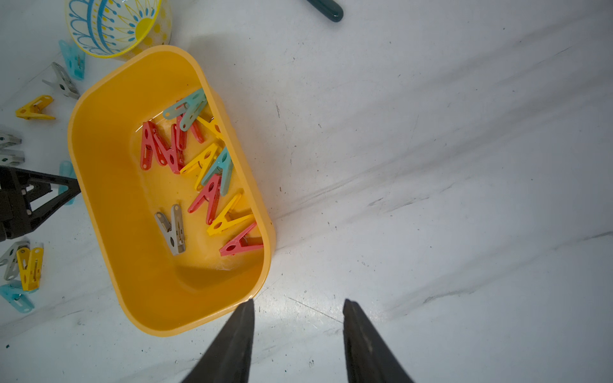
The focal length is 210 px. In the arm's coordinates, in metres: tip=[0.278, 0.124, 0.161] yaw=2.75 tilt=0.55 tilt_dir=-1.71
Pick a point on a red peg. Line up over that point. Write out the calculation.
Red peg: at (150, 129)
Going straight down, the gripper lands at: (321, 249)
Error right in the image ≈ -0.210 m
Error up in the image ≈ 0.132 m
Image right, in the arm's axes = (cos(yaw), sin(yaw)) = (cos(2.75), sin(2.75)) = (-0.924, 0.382)
Image up, in the arm's axes = (-sin(yaw), cos(yaw)) = (-0.382, -0.924)
Move = error right × image right + error up × image up = -0.210 × (-0.924, 0.382) + 0.132 × (-0.382, -0.924) = (0.144, -0.202) m
Goal = tip + move = (0.278, 0.124) + (0.144, -0.202) = (0.422, -0.078) m
Distance to move = √(0.144² + (-0.202)²) = 0.248 m
Lined up already (within 0.02 m)? 0.248 ≥ 0.02, so no
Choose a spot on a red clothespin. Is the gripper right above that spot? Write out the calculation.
Red clothespin: at (237, 246)
Going straight down, the gripper lands at: (321, 249)
Error right in the image ≈ -0.093 m
Error up in the image ≈ 0.003 m
Image right, in the arm's axes = (cos(yaw), sin(yaw)) = (cos(2.75), sin(2.75)) = (-0.924, 0.382)
Image up, in the arm's axes = (-sin(yaw), cos(yaw)) = (-0.382, -0.924)
Move = error right × image right + error up × image up = -0.093 × (-0.924, 0.382) + 0.003 × (-0.382, -0.924) = (0.085, -0.038) m
Goal = tip + move = (0.278, 0.124) + (0.085, -0.038) = (0.363, 0.086) m
Distance to move = √(0.085² + (-0.038)²) = 0.093 m
Lined up (within 0.02 m)? 0.093 ≥ 0.02, so no
